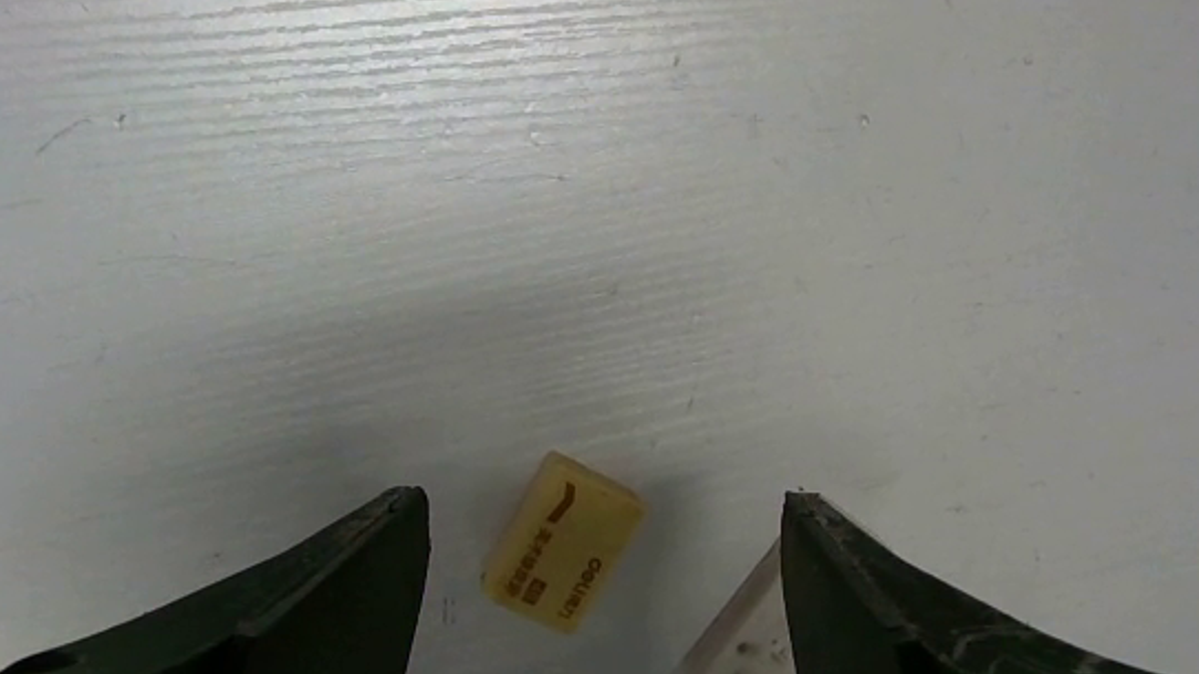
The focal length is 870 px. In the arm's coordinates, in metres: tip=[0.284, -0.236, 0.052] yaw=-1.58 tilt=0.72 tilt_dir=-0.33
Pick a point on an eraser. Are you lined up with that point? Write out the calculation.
Eraser: pixel (567, 538)
Going straight down, the gripper lands at: (567, 466)
Gap right in the picture ≈ -0.001 m
Gap up in the picture ≈ -0.015 m
Picture right, in the arm's axes = (cos(yaw), sin(yaw)) = (cos(-1.58), sin(-1.58)) = (-0.009, -1.000)
Picture up, in the arm's axes = (-sin(yaw), cos(yaw)) = (1.000, -0.009)
Move = gap right × picture right + gap up × picture up = -0.001 × (-0.009, -1.000) + (-0.015) × (1.000, -0.009) = (-0.015, 0.001) m
Target = tip + move = (0.284, -0.236) + (-0.015, 0.001) = (0.269, -0.235) m
Length of the move = √((-0.015)² + 0.001²) = 0.015 m
Lined up (within 0.02 m)? 0.015 < 0.02, so yes
